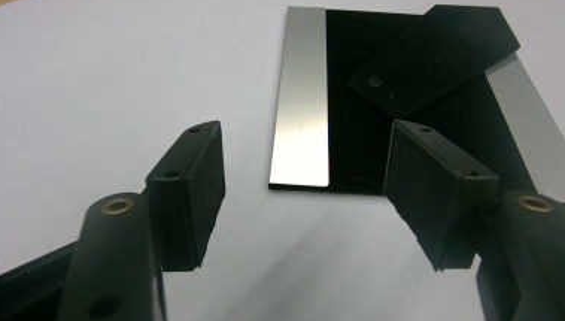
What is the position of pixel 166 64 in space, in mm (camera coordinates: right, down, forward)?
(-77, -63, 214)

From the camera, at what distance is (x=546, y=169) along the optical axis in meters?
0.168

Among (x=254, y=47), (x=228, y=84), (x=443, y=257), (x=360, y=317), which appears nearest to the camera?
(x=443, y=257)

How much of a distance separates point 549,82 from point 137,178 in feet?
0.850

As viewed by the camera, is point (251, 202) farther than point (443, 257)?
Yes

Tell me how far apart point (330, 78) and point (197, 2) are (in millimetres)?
138

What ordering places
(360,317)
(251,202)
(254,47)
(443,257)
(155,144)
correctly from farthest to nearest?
(254,47), (155,144), (251,202), (360,317), (443,257)

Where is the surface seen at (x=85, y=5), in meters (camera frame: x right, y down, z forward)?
(-0.156, -0.123, 0.256)

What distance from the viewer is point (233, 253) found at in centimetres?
13.9

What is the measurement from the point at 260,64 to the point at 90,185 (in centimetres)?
12.3

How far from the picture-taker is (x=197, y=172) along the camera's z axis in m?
0.080

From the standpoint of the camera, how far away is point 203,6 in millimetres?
256

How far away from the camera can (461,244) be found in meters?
0.079

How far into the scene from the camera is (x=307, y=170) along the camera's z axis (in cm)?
16.3

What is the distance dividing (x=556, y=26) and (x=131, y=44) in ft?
1.052

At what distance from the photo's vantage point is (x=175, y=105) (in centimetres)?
19.2

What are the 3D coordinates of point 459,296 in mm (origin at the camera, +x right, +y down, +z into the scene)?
(72, 55, 130)

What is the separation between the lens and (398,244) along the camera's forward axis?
14.3 cm

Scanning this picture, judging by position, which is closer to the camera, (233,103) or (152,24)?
(233,103)

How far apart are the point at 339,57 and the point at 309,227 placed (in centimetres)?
12.2

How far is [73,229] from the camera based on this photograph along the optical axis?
0.145 meters

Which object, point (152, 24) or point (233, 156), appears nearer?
point (233, 156)

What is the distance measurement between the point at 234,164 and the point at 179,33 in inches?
4.97
